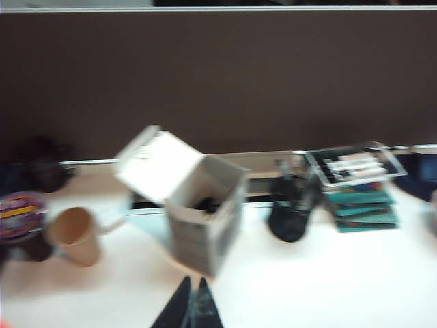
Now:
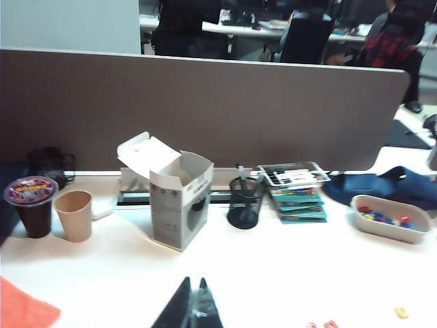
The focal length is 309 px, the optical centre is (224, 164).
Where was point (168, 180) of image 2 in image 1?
[188, 212]
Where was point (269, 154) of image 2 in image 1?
[319, 131]
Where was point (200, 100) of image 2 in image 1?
[228, 69]
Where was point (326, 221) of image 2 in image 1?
[396, 226]
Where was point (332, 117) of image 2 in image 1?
[414, 80]
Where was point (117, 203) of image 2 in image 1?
[130, 206]
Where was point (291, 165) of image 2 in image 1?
[350, 147]
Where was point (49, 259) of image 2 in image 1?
[53, 293]
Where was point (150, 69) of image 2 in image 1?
[155, 30]
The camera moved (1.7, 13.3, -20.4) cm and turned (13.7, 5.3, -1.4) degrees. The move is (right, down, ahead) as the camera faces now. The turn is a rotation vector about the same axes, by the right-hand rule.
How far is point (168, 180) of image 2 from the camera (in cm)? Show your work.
In image 1: (188, 212)
Lens distortion: small
With the camera's turn undone = (188, 212) rotated by (-13.7, -5.3, 1.4) degrees = (153, 292)
Disparity in y = 292 - 180 = 112 px
Pixels from centre = 292 - 164 = 128 px
Depth = (focal length * move down - pixels from centre * move ahead) / disparity = (309 * 13.3 - 128 * (-20.4)) / 112 = (4109.7 - (-2611.2)) / 112 = 6720.9 / 112 = 60.0 cm
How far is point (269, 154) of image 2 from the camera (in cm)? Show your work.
In image 1: (319, 131)
Lens distortion: small
With the camera's turn undone = (319, 131) rotated by (-13.7, -5.3, 1.4) degrees = (289, 207)
Disparity in y = 207 - 154 = 53 px
Pixels from centre = 207 - 164 = 43 px
Depth = (focal length * move down - pixels from centre * move ahead) / disparity = (309 * 13.3 - 43 * (-20.4)) / 53 = (4109.7 - (-877.2)) / 53 = 4986.9 / 53 = 94.1 cm
